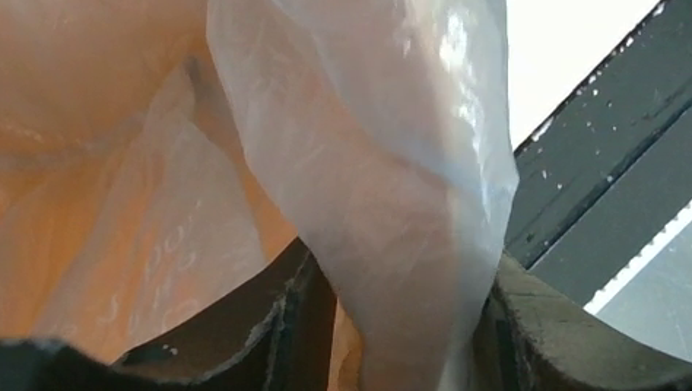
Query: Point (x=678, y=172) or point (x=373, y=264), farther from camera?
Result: point (x=678, y=172)
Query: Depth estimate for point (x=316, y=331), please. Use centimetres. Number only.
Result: 11.1
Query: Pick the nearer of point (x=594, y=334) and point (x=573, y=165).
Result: point (x=594, y=334)
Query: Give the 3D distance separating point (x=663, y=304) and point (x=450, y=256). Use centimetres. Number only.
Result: 38.6
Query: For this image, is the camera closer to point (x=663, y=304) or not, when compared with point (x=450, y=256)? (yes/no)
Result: no
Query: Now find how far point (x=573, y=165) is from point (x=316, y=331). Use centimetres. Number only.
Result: 30.1
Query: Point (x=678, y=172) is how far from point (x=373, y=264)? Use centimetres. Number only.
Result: 34.6
